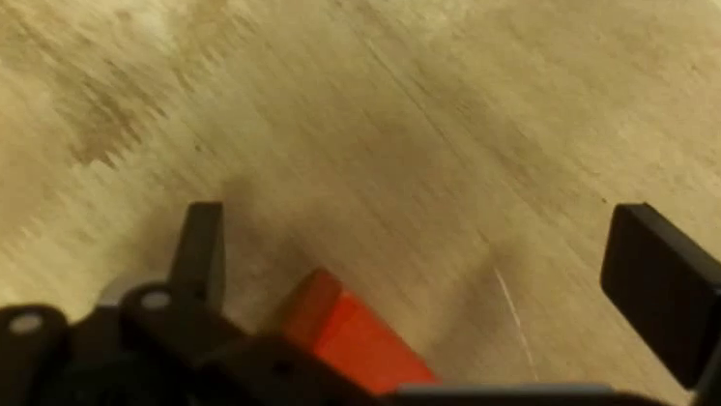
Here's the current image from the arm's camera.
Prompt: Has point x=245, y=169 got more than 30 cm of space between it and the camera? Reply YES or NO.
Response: NO

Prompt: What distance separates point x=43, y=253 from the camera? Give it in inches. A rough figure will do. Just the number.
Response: 7

